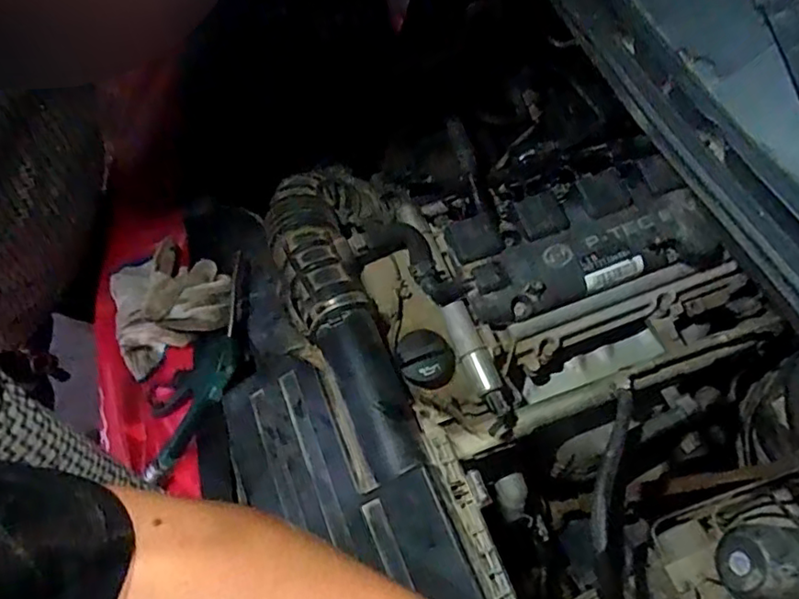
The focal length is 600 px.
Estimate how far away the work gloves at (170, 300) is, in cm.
68.5
